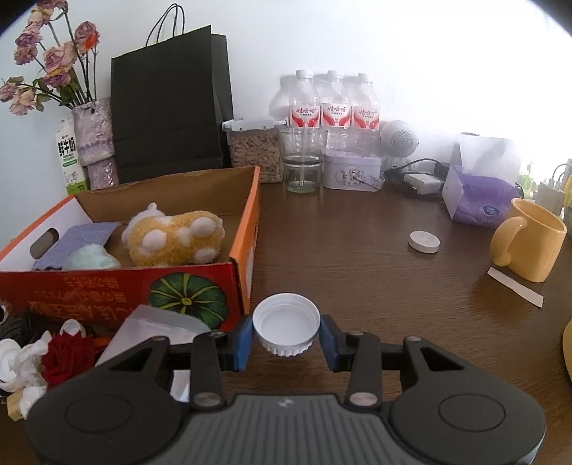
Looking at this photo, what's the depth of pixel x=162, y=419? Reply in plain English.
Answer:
The camera is separated from pixel x=162, y=419 by 0.05 m.
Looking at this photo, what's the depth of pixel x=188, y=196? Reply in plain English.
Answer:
The camera is separated from pixel x=188, y=196 by 0.36 m.
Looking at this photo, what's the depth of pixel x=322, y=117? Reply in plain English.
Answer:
The camera is separated from pixel x=322, y=117 by 0.47 m.
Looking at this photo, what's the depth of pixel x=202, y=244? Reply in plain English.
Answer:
The camera is separated from pixel x=202, y=244 by 0.26 m.
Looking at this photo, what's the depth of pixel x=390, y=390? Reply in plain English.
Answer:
The camera is separated from pixel x=390, y=390 by 0.15 m.
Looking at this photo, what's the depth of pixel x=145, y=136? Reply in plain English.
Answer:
The camera is separated from pixel x=145, y=136 by 0.45 m.
